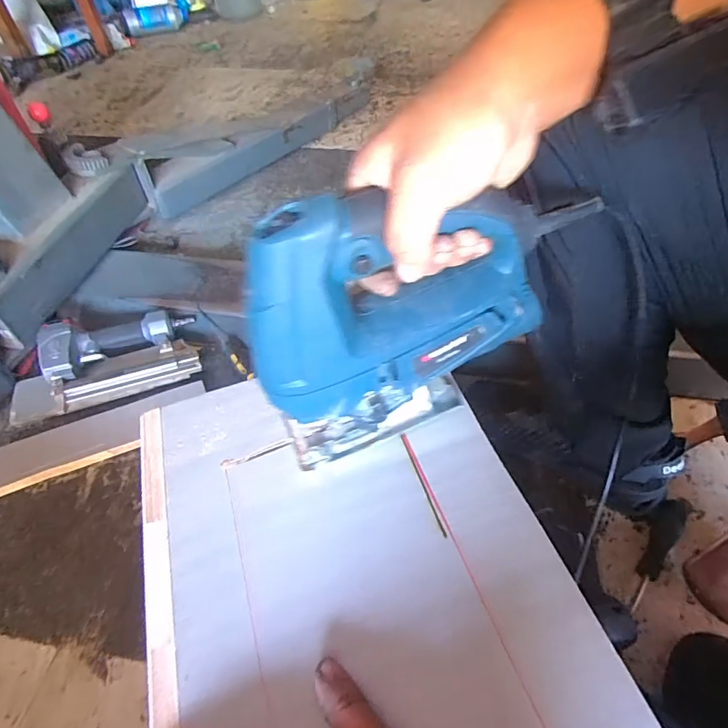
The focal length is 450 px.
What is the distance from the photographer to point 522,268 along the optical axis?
311mm

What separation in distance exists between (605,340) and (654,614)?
0.347 m

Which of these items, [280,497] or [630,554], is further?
[630,554]

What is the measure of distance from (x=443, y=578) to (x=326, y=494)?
10.5 cm

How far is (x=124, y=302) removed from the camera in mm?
768

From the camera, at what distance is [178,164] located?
92.2 centimetres

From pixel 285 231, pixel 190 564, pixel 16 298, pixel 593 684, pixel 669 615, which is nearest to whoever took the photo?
pixel 285 231

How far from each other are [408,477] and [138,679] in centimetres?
38.2

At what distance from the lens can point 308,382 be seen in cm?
29.5

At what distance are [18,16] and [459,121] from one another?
192.7 cm

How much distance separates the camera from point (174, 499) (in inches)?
14.16

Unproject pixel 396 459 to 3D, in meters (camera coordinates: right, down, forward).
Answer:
(0.027, 0.077, 0.366)

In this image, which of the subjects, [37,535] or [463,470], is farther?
[37,535]

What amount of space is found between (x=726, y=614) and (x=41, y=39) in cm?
218.7

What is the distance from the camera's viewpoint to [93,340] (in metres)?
0.697

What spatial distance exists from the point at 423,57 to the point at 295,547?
1.806 metres

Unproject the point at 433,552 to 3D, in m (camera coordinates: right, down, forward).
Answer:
(0.049, 0.133, 0.318)

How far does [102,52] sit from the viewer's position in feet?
5.223

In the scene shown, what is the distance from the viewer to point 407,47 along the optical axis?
1681 mm

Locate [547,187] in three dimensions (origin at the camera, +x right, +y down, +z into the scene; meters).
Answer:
(0.150, -0.144, 0.368)

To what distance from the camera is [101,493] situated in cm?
60.5

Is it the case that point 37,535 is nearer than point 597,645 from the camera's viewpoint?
No

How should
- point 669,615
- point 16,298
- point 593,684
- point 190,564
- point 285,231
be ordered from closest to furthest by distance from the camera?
1. point 285,231
2. point 593,684
3. point 190,564
4. point 669,615
5. point 16,298
